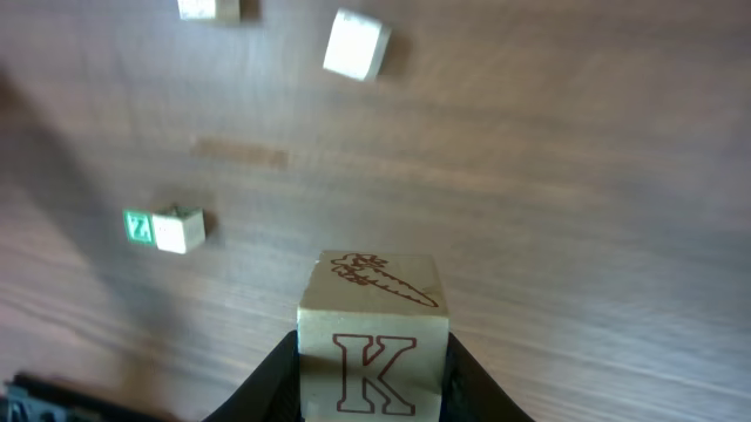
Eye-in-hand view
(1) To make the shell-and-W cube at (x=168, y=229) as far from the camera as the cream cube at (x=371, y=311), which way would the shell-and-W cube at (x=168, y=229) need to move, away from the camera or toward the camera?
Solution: toward the camera
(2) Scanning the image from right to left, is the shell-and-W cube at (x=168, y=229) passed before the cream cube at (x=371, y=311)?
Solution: no
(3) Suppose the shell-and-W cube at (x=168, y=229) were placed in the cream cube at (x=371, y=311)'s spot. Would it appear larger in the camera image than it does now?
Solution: yes
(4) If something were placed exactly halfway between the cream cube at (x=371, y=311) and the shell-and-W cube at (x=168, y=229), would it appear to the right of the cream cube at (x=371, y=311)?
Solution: no
